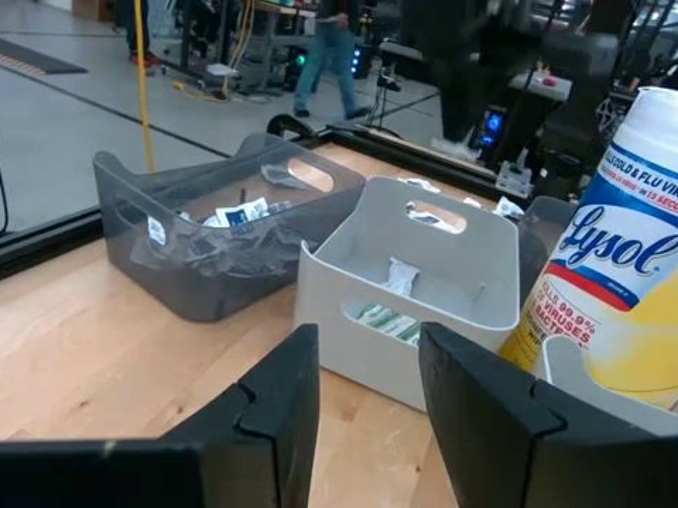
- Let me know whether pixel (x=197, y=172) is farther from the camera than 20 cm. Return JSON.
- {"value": true}
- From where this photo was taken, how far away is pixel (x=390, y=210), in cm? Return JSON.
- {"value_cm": 43.4}
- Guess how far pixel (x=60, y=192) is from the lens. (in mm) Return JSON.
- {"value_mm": 1889}
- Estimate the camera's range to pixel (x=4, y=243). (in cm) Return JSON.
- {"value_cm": 31.4}
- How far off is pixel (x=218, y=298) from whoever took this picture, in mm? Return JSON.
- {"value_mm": 307}
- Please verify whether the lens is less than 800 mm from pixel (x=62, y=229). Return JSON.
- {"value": true}
